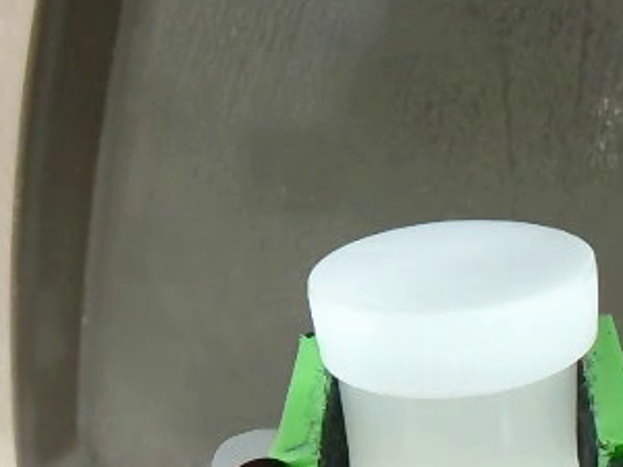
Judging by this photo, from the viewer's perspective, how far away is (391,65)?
0.721 ft

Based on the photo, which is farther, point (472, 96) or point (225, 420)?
point (225, 420)

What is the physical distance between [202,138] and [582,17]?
12.5cm

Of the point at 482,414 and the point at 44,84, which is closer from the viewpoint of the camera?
the point at 482,414

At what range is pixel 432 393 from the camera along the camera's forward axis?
0.119 meters

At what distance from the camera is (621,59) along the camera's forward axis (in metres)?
0.200

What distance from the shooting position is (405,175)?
0.233 metres

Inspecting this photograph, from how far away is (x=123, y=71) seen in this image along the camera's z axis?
0.792 ft

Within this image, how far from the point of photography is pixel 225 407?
29.2 cm

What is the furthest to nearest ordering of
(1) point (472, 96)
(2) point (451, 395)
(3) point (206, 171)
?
(3) point (206, 171), (1) point (472, 96), (2) point (451, 395)

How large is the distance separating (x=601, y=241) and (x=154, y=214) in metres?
0.151

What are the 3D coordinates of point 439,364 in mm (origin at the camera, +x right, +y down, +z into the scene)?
(20, 21, 117)

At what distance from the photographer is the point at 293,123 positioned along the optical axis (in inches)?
9.26

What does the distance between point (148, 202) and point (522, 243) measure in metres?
0.155

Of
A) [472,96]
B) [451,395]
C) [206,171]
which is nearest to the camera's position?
[451,395]

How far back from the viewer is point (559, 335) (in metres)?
0.120

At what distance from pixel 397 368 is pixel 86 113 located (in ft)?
0.545

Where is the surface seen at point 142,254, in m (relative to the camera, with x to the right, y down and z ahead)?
(-0.062, 0.008, 0.271)

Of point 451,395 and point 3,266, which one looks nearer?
point 451,395

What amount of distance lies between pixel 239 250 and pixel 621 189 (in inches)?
5.04

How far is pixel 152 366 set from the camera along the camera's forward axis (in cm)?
29.3

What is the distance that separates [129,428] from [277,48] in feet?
0.578

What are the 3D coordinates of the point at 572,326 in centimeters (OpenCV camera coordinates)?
(4.4, 1.6, 12.2)
